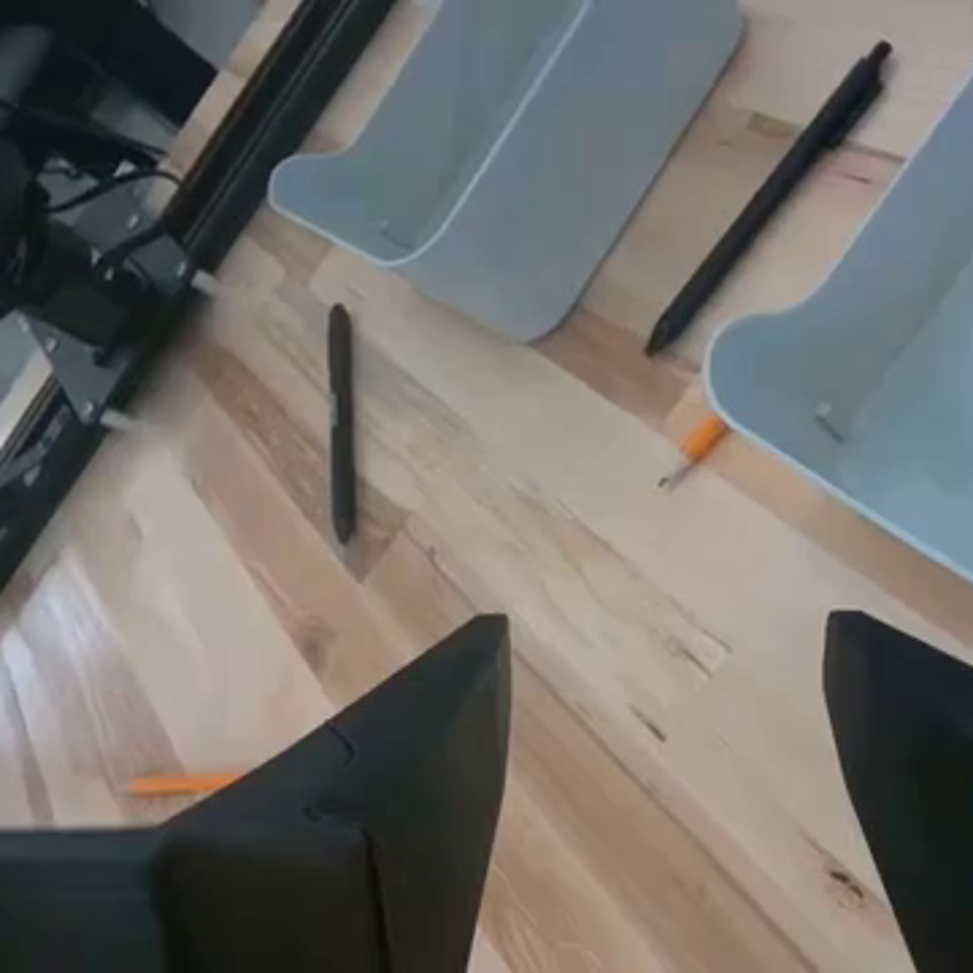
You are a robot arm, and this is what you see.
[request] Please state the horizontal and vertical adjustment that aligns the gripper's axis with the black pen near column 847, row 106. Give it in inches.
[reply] 3.4 right, then 3.0 up
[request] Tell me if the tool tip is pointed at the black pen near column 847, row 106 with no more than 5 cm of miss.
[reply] No.
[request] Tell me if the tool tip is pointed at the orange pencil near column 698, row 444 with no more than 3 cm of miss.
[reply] No.
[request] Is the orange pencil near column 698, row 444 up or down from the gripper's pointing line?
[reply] down
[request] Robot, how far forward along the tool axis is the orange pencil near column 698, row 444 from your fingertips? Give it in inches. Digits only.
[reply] 8.1
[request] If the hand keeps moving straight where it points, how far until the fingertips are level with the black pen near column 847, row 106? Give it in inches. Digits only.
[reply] 10.3
